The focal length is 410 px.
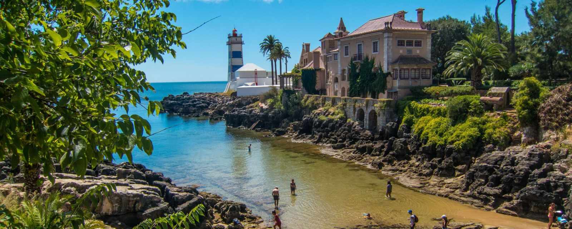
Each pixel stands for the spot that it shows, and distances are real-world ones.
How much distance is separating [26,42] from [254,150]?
132 feet

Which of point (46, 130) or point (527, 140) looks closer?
point (46, 130)

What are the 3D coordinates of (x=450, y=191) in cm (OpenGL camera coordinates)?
(1016, -476, -2512)

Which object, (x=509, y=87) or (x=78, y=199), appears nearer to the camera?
(x=78, y=199)

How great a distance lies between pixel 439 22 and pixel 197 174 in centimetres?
5006

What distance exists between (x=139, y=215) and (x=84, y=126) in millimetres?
12737

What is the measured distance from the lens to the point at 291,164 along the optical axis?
36.1 meters

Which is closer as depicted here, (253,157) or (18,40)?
(18,40)

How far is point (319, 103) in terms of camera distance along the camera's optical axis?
5322 centimetres

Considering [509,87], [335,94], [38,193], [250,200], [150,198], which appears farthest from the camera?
[335,94]

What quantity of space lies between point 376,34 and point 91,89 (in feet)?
143

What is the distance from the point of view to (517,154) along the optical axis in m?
24.1

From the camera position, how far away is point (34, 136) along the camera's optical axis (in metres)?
5.09

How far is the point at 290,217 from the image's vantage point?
22.7m

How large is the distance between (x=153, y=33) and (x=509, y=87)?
32.4 meters

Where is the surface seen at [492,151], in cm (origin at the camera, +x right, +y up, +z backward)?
(1384, -245, -2731)

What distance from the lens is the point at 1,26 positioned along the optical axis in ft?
13.9

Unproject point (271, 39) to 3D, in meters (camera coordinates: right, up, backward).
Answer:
(-2.68, 13.53, -73.75)

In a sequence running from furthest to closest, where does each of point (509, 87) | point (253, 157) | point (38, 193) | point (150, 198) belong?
1. point (253, 157)
2. point (509, 87)
3. point (150, 198)
4. point (38, 193)

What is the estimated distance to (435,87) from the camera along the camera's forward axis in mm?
40281

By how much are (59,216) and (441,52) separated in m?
63.4

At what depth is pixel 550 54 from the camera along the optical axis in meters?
35.4

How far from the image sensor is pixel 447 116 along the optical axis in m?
33.3
